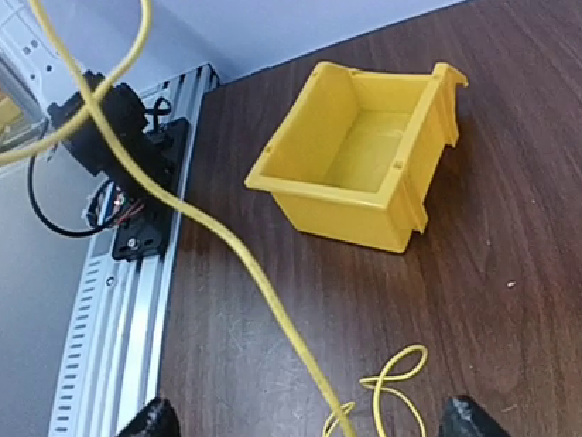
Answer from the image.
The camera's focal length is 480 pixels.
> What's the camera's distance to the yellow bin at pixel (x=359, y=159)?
About 42.8 cm.
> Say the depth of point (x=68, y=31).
About 60.6 cm.
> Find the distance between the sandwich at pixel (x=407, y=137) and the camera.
I can't find the sandwich in this picture.
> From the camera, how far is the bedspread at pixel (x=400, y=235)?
I'd need a view that shows the bedspread, and this one doesn't.
